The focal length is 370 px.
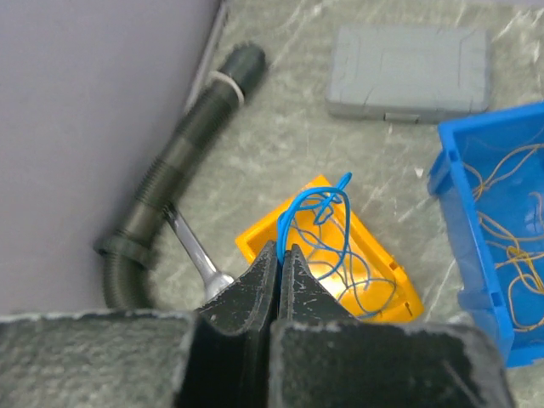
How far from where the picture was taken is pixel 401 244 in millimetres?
436

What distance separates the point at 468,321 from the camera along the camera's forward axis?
0.395 meters

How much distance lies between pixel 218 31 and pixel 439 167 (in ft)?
1.365

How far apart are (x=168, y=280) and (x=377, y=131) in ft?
1.111

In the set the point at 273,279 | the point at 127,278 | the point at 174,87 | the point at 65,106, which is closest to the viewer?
the point at 273,279

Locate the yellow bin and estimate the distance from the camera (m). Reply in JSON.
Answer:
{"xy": [396, 285], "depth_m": 0.388}

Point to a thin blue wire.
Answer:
[315, 208]

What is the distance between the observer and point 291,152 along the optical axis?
500mm

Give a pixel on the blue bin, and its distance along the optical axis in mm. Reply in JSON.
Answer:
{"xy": [451, 170], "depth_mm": 337}

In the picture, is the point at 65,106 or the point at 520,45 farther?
the point at 520,45

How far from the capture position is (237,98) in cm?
50.5

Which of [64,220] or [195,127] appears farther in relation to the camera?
[195,127]

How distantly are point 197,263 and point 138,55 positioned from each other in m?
0.278

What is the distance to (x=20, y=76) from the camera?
347 mm

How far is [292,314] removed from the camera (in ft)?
0.256

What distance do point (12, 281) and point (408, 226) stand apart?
431mm

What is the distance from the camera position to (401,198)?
45.0cm

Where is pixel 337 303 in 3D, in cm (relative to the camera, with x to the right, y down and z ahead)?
(1.5, 2.3, 8.5)

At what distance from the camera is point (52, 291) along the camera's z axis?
0.428 metres

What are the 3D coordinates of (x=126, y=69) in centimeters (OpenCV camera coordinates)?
(-18.0, -16.7, 46.9)
